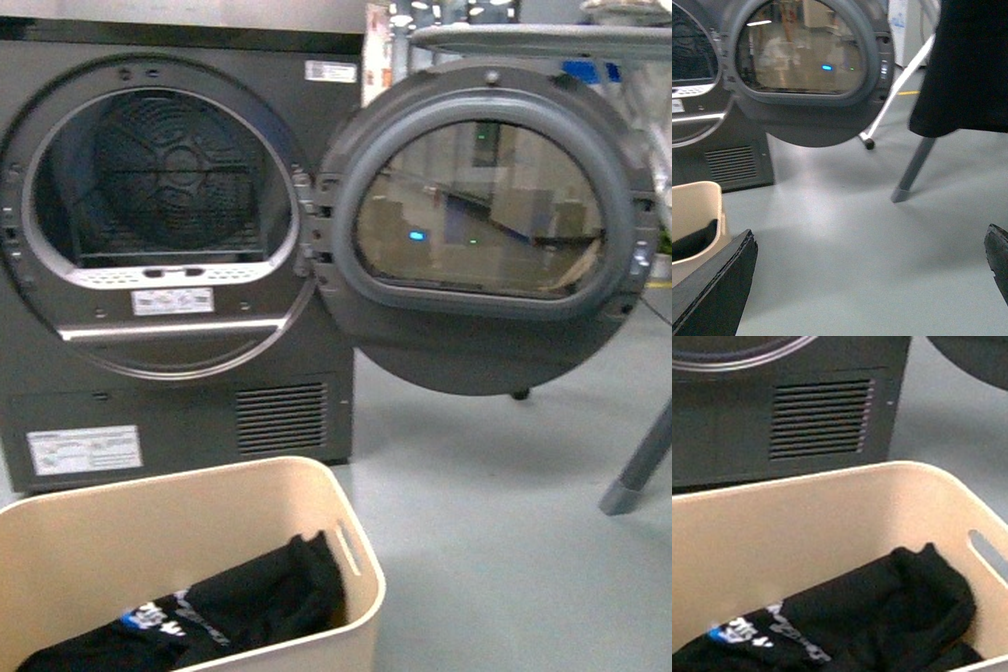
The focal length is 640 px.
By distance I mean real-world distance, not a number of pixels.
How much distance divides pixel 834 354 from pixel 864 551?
1.097 feet

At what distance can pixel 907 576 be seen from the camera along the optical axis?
0.746m

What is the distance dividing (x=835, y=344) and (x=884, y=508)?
0.315 m

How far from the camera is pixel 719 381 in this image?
36.16 inches

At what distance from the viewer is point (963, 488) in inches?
27.13

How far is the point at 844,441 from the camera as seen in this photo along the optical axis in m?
1.050

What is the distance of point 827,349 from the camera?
94.6cm

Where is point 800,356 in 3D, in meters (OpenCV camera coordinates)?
(-0.059, -0.219, 0.936)

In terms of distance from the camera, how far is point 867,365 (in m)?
0.983

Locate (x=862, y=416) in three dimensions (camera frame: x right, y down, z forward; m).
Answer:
(0.035, -0.141, 1.035)

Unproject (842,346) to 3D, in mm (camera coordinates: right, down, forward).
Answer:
(2, -235, 950)

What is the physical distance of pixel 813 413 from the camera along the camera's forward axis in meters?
1.001

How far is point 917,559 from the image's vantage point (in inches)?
29.30

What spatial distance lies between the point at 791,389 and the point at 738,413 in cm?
8.8

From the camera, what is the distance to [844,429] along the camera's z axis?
1.037 metres
